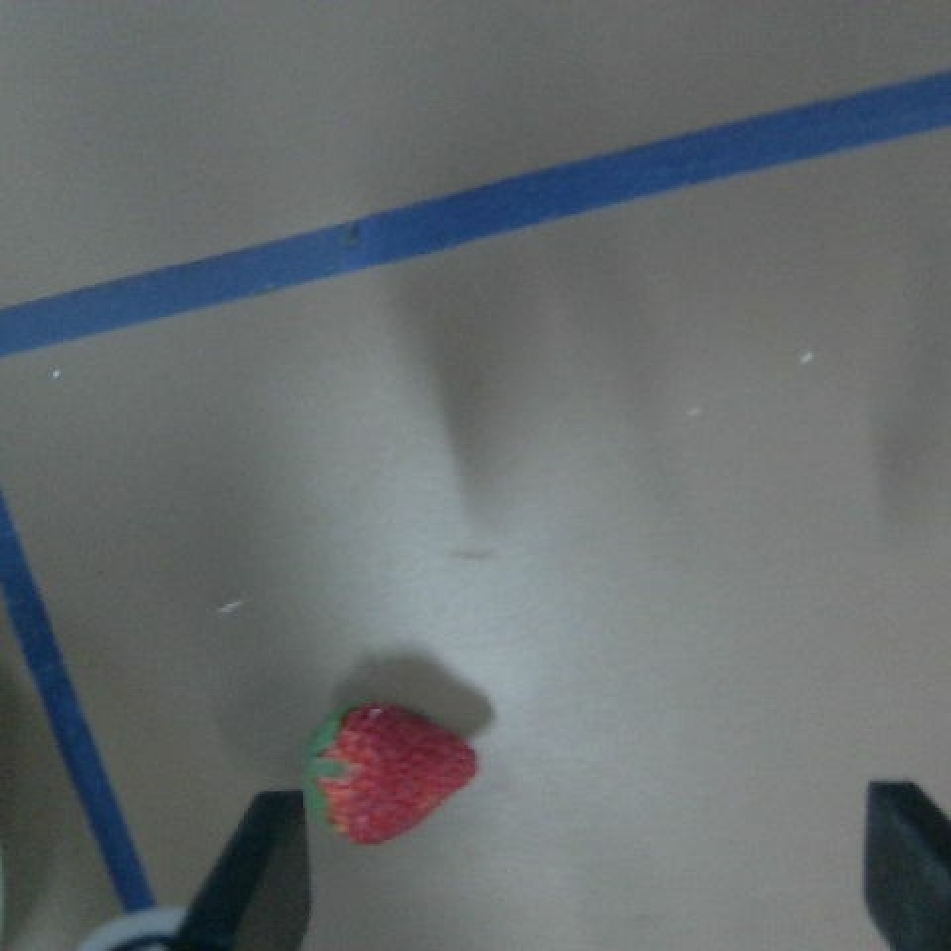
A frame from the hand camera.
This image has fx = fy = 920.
Operator: How wide is the red strawberry at (385, 763) from the gripper's point of view?
A) 57mm B) 30mm
Robot: B
